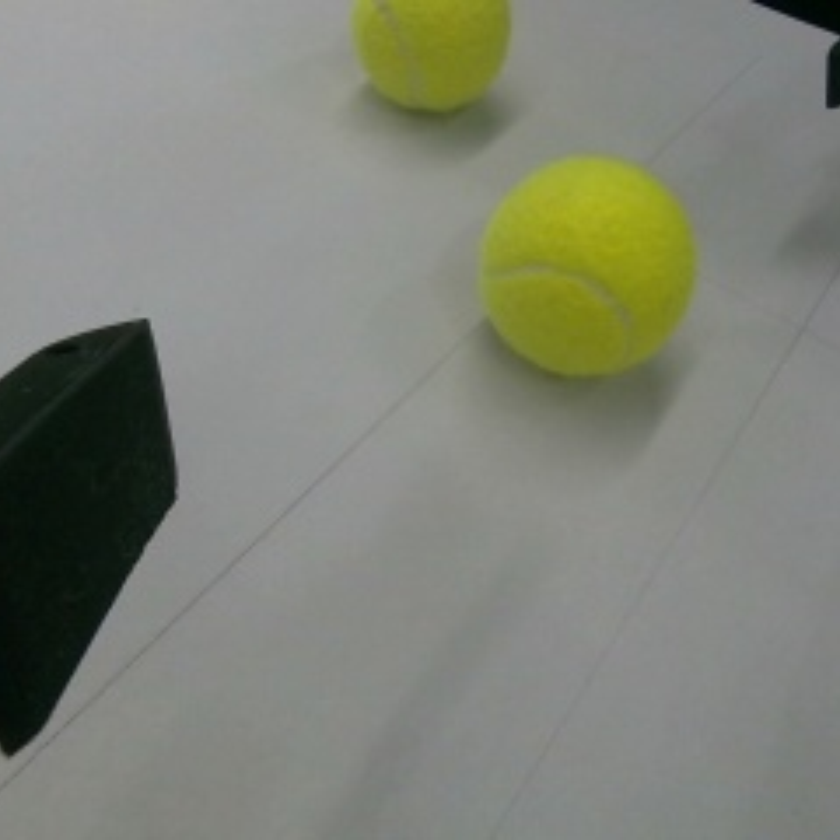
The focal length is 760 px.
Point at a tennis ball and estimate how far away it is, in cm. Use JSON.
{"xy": [589, 239], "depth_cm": 20.7}
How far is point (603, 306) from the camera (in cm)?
21.1
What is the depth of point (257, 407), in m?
0.229
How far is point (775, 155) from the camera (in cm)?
35.4
